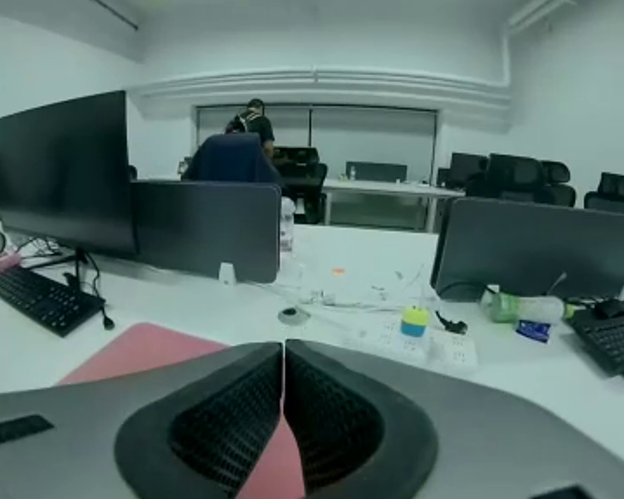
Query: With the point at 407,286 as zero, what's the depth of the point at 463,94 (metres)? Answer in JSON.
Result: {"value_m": 2.18}
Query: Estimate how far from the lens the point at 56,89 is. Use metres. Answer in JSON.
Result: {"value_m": 1.77}
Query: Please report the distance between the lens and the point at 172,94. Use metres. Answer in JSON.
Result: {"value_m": 3.07}
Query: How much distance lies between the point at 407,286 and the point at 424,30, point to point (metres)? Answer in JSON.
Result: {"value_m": 3.59}
